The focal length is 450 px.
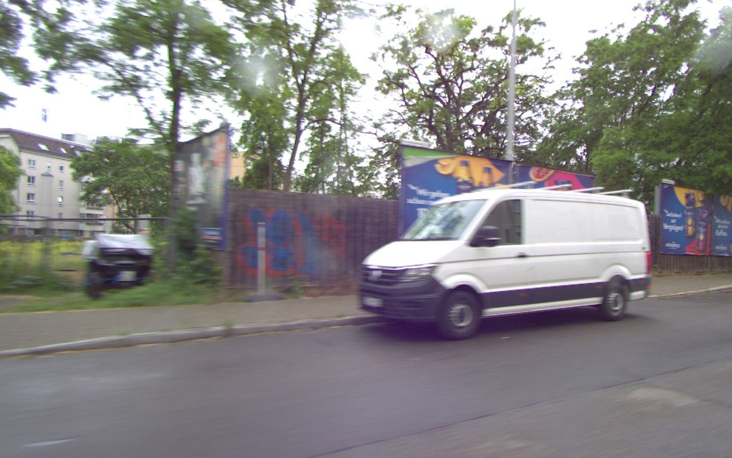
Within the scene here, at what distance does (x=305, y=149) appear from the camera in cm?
4227

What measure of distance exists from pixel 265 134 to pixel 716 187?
26.9 meters

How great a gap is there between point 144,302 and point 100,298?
111cm

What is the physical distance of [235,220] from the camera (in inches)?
388

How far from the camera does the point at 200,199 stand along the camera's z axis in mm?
10826

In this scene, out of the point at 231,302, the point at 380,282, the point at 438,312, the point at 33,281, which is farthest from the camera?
the point at 33,281

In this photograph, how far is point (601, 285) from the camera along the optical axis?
817 cm

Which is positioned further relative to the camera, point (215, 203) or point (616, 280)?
point (215, 203)

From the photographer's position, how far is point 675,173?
18484mm

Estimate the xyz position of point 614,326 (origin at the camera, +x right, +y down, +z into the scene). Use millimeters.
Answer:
(4169, 1578, 7324)

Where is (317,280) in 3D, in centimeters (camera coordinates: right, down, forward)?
(-111, 114, 1056)

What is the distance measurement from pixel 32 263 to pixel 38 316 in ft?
30.9

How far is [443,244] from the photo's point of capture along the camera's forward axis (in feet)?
21.7

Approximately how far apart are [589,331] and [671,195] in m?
13.5

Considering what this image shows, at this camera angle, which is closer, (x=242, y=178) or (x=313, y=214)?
(x=313, y=214)

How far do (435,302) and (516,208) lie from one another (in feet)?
7.11

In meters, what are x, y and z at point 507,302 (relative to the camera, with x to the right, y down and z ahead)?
(2.25, 1.12, 7.07)

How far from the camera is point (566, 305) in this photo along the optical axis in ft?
25.8

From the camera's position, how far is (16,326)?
705 centimetres

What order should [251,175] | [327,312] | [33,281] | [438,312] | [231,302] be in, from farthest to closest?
[251,175], [33,281], [231,302], [327,312], [438,312]

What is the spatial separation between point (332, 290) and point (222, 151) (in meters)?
3.76

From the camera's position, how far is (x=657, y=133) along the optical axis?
1925 centimetres

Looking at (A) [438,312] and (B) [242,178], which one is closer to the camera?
(A) [438,312]
